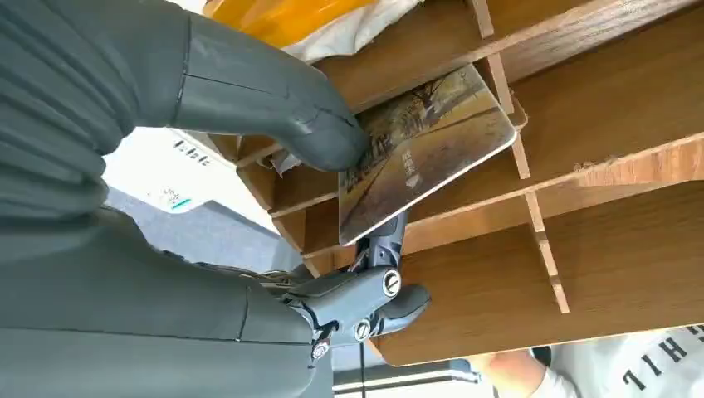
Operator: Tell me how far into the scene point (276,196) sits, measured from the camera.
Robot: 18.6 centimetres
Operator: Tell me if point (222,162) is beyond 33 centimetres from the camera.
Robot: No
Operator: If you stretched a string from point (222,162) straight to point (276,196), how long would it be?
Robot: 5.7 centimetres
